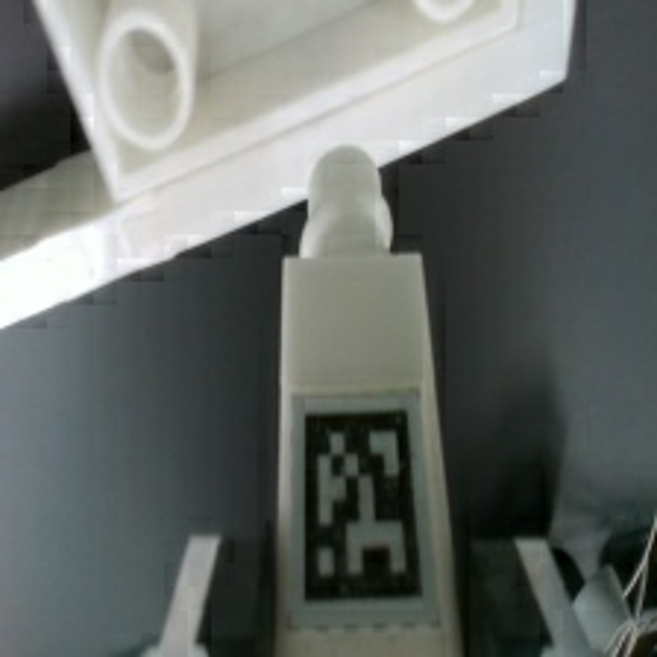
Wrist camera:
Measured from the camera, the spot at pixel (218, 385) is 12 in away.
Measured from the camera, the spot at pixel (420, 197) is 10 in away.
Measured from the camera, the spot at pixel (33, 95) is 8 in away.
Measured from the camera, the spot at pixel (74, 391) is 11 in away.
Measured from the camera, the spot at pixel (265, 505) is 14 in away.
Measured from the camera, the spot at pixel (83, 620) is 16 in away.
